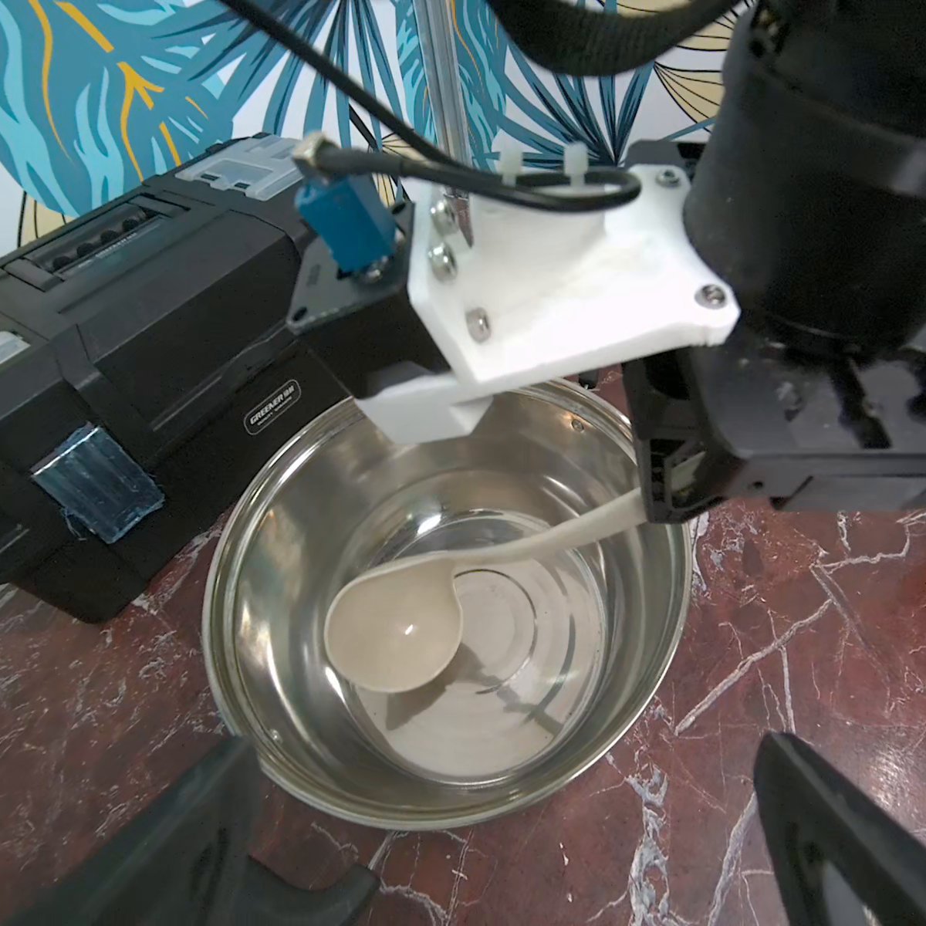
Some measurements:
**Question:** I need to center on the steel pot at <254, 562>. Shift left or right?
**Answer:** left

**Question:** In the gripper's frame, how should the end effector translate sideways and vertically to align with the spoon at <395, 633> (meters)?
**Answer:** left 0.070, down 0.154

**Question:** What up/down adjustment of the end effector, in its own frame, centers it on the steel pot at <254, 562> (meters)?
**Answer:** down 0.101

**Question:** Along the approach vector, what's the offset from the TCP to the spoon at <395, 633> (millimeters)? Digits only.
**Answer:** 187

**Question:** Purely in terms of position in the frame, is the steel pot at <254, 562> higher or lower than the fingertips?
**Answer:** higher

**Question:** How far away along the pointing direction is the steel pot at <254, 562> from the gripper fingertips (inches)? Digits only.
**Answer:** 7.3

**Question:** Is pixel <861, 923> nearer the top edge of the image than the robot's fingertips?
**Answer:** no

